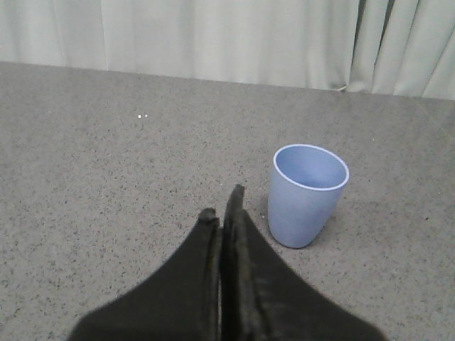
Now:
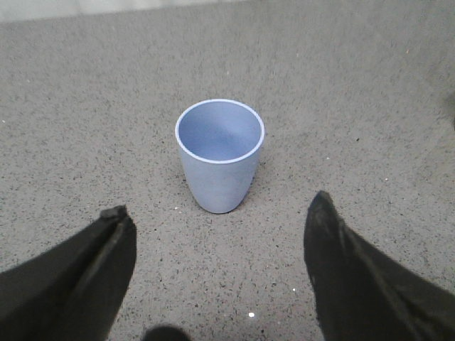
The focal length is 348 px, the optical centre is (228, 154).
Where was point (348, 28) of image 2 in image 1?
[422, 128]
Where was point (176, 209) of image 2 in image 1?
hidden
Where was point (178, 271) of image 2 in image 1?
hidden
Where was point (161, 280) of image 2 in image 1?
hidden
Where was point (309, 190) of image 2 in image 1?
[376, 249]
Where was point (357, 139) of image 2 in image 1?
[427, 218]
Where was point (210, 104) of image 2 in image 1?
[303, 147]
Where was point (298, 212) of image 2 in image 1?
[364, 265]
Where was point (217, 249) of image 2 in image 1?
hidden
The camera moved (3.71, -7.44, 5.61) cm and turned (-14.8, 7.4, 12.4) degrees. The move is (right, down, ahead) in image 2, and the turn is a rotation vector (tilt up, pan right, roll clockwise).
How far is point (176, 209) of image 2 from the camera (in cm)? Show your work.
Match in image 1: hidden, so can't triangulate
Depth by eye ≈ 37.6 cm
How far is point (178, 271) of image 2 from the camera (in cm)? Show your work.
Match in image 1: hidden, so can't triangulate
Depth by eye ≈ 33.2 cm
